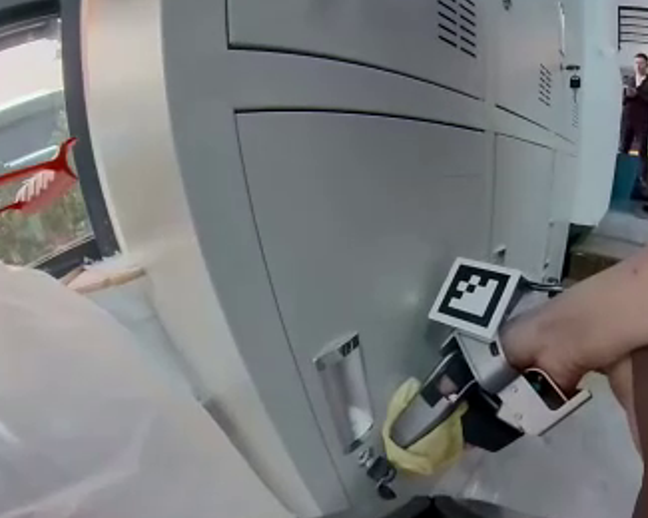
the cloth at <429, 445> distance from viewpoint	22.5 cm.
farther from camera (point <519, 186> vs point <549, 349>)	Point <519, 186>.
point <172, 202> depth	16.6 cm.
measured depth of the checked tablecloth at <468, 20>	No checked tablecloth in view.
